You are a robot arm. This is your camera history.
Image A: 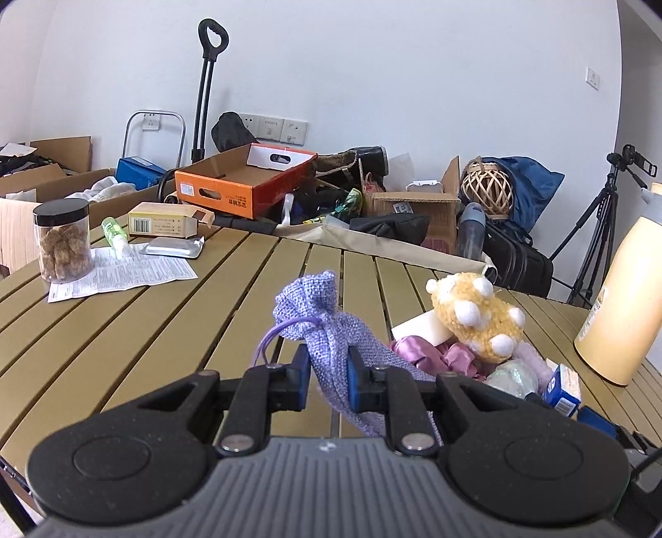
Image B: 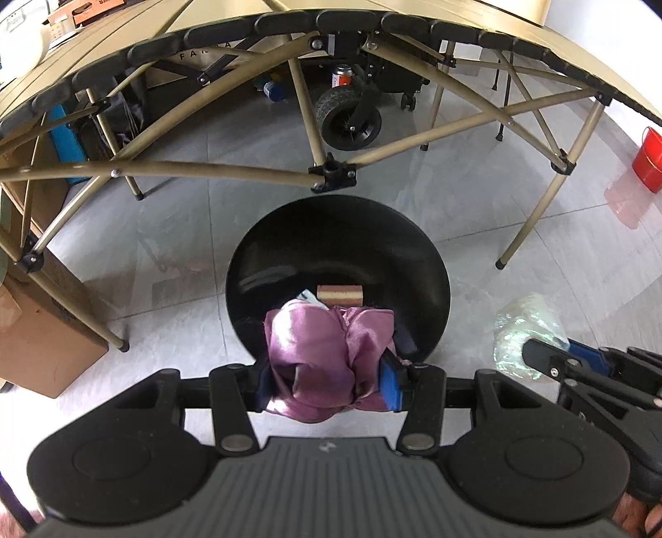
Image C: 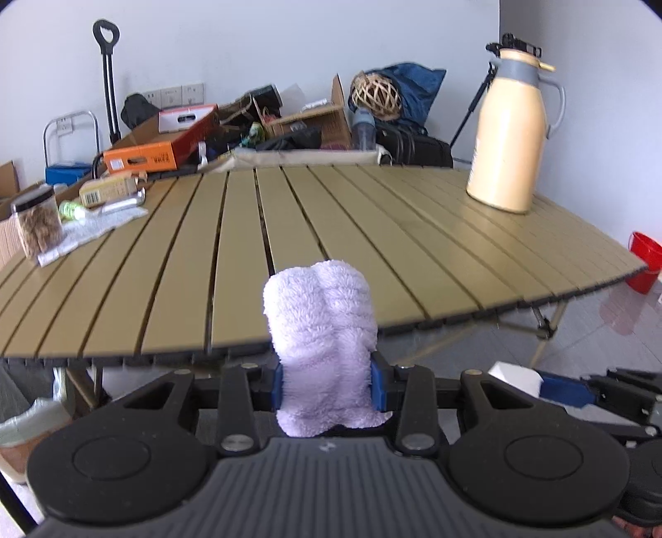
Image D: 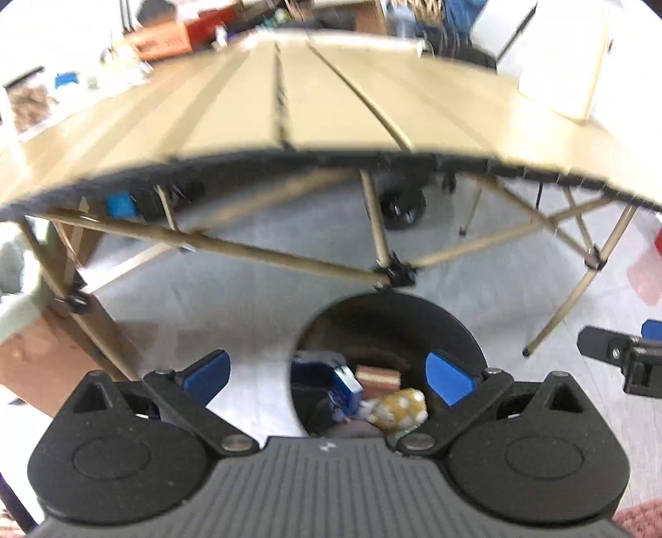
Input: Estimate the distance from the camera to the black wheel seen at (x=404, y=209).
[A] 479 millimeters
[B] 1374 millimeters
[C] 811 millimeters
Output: C
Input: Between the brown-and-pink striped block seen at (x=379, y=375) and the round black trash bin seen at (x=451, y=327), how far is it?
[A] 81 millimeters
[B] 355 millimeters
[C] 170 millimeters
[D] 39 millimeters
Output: C
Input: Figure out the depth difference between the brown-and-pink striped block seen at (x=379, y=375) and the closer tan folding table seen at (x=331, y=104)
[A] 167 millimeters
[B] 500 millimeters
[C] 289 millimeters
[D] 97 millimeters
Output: C
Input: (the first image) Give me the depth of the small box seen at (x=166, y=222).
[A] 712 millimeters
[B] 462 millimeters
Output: B
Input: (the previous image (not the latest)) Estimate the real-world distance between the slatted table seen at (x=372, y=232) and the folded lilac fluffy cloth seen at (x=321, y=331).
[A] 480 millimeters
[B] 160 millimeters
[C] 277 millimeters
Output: C
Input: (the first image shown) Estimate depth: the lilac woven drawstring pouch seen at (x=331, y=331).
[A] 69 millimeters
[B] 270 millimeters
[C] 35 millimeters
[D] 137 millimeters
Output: D
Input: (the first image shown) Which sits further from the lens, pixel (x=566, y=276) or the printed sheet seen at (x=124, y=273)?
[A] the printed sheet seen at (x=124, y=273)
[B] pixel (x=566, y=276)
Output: B
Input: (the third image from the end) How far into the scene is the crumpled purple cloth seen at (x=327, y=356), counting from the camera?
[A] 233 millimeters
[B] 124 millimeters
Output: B
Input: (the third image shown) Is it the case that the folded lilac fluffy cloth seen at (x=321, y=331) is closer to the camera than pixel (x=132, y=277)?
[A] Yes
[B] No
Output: A
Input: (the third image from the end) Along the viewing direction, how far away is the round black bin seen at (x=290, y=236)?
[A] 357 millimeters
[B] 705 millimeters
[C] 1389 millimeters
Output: A
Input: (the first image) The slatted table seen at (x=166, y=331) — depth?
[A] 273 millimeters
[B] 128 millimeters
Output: A
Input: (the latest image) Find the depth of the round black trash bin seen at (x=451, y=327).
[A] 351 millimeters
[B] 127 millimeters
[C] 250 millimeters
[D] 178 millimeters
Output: A
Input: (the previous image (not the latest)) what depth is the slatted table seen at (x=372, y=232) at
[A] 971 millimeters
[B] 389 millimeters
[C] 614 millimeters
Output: B
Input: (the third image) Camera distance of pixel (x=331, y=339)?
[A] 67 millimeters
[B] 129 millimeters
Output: B
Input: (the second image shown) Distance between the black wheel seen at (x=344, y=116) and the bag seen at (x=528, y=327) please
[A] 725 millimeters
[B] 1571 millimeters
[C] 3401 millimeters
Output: A
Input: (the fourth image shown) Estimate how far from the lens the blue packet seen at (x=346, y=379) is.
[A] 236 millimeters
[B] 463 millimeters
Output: B
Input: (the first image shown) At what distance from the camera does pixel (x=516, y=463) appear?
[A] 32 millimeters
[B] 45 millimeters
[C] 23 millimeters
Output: B
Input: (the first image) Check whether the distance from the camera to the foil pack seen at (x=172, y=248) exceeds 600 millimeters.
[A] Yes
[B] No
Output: B
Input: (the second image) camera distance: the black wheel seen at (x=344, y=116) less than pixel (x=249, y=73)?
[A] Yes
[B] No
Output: B
